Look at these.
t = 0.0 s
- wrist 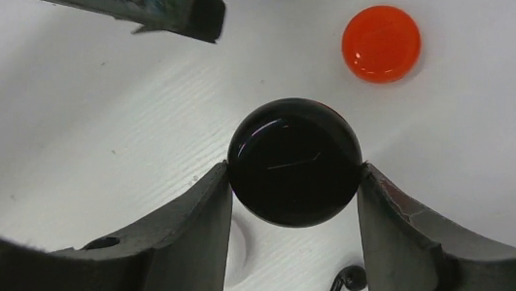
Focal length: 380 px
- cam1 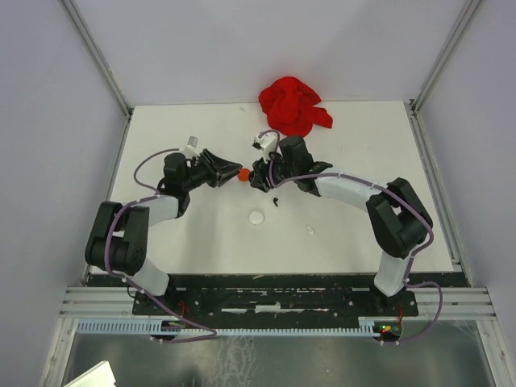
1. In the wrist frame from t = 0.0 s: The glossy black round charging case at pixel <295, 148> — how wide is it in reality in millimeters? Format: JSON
{"answer_mm": 47}
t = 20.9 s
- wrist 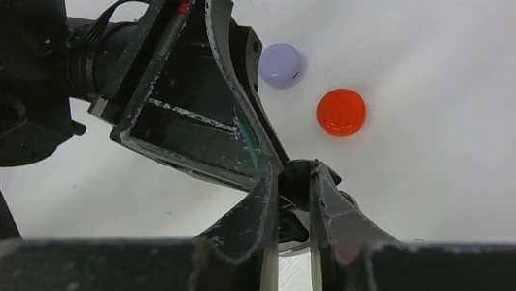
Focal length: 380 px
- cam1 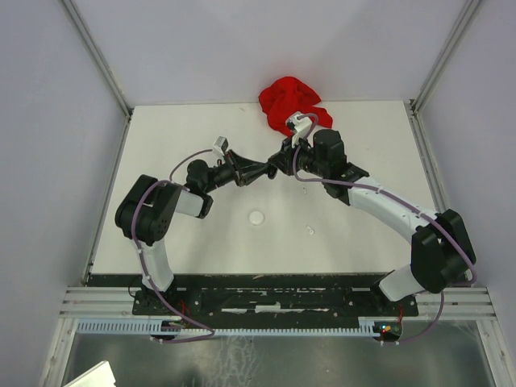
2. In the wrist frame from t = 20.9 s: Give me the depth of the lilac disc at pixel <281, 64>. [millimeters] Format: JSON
{"answer_mm": 408}
